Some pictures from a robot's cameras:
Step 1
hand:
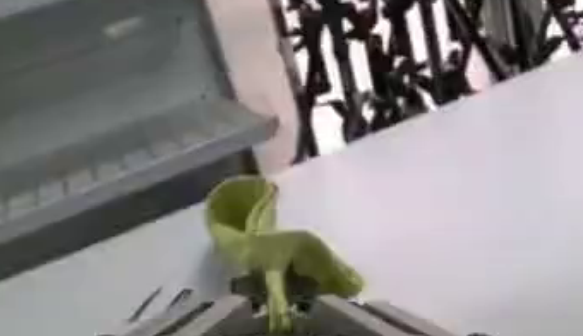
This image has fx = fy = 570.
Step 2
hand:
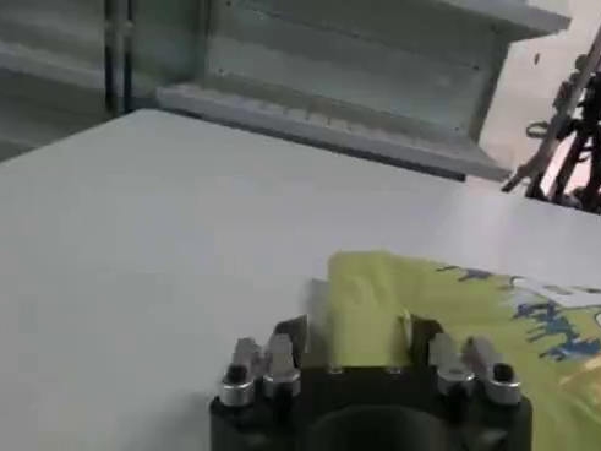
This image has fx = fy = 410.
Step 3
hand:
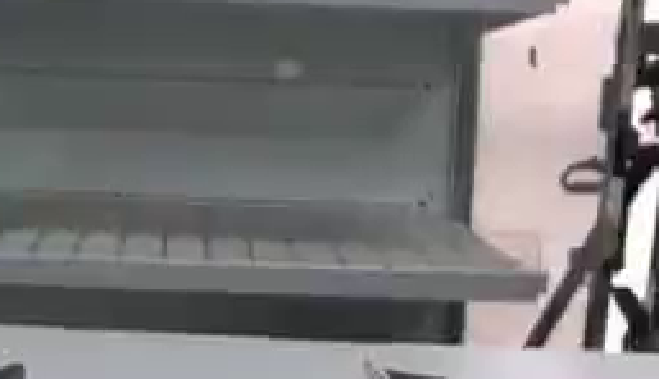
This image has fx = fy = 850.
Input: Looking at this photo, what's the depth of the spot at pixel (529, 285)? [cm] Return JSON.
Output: {"answer_cm": 114.2}
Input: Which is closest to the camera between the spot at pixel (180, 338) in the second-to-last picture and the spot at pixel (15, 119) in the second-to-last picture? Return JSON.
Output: {"answer": "spot at pixel (180, 338) in the second-to-last picture"}
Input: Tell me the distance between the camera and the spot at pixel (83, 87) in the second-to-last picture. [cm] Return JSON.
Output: {"answer_cm": 95.5}
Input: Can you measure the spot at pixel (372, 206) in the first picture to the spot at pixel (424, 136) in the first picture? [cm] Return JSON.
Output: {"answer_cm": 16.3}
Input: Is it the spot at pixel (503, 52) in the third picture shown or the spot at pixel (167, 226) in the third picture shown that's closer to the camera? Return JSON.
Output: {"answer": "spot at pixel (167, 226) in the third picture shown"}
